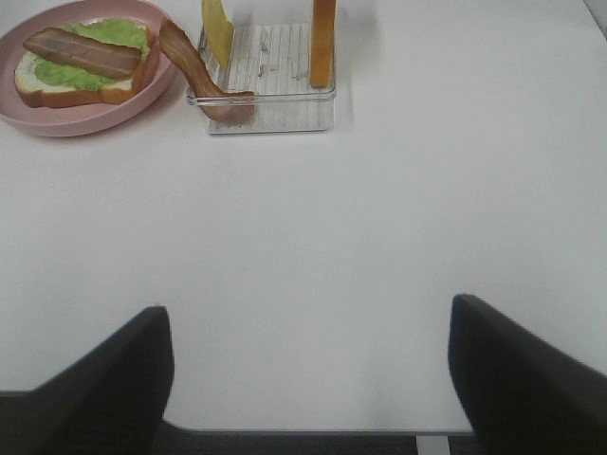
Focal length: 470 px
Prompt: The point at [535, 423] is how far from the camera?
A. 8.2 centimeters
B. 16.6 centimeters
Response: A

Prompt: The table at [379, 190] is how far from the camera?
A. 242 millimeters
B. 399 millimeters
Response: B

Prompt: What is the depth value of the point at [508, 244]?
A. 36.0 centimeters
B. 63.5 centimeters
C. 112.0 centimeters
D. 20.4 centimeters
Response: A

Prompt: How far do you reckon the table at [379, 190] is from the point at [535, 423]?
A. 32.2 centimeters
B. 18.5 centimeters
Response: A

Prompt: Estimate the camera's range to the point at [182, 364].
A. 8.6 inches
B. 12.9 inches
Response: B

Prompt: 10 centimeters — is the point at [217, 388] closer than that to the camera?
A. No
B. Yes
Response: A

